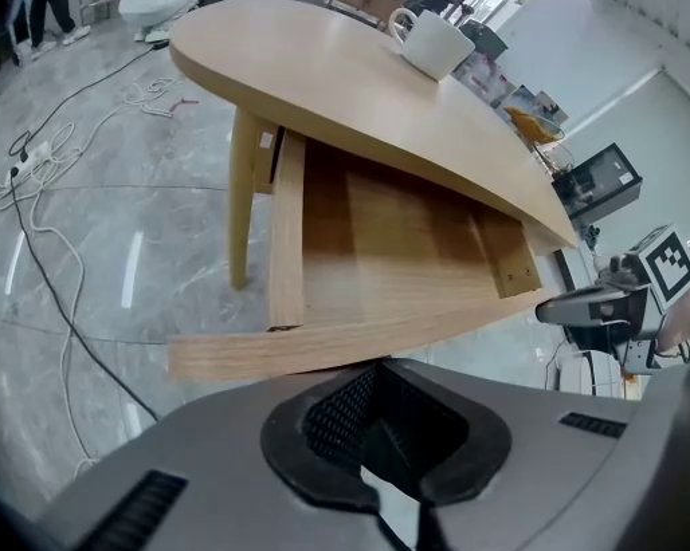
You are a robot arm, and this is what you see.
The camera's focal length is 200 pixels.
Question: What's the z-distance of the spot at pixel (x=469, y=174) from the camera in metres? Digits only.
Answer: 0.136

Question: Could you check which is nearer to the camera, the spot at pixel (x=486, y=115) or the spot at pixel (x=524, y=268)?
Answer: spot at pixel (x=524, y=268)

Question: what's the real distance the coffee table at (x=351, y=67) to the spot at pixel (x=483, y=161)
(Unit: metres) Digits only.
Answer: 0.172

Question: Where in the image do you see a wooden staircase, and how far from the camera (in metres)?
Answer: not in view

